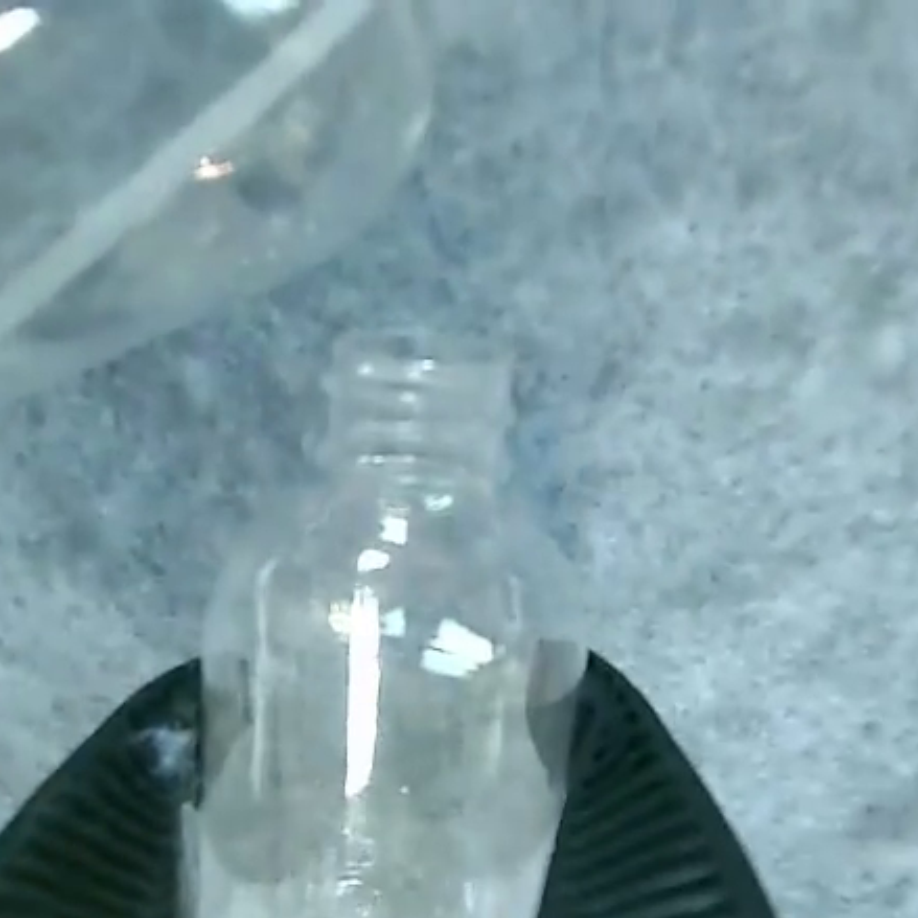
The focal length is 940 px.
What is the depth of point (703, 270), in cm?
10.4
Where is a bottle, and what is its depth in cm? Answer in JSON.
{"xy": [394, 659], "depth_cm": 11.2}
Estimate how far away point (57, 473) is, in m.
0.117
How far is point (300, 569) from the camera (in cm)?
11.1
